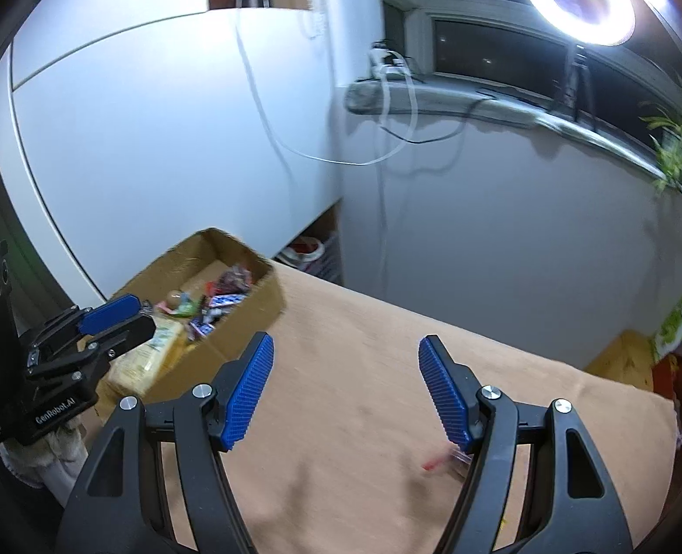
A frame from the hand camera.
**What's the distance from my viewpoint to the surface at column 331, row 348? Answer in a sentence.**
From the viewpoint of this photo, the surface at column 331, row 348 is 27.4 cm away.

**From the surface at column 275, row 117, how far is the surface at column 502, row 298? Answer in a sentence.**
The distance of the surface at column 275, row 117 from the surface at column 502, row 298 is about 71.3 cm.

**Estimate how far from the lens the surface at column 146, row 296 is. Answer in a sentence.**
The camera sees the surface at column 146, row 296 at a depth of 30.2 cm.

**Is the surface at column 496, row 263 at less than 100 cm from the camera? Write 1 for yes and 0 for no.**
1

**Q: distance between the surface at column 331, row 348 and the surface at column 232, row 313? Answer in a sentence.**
The straight-line distance between the surface at column 331, row 348 and the surface at column 232, row 313 is 10.6 cm.

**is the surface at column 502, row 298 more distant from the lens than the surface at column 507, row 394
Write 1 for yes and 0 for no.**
1

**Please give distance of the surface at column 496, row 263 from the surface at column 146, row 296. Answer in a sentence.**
The segment joining the surface at column 496, row 263 and the surface at column 146, row 296 has a length of 73.0 cm.

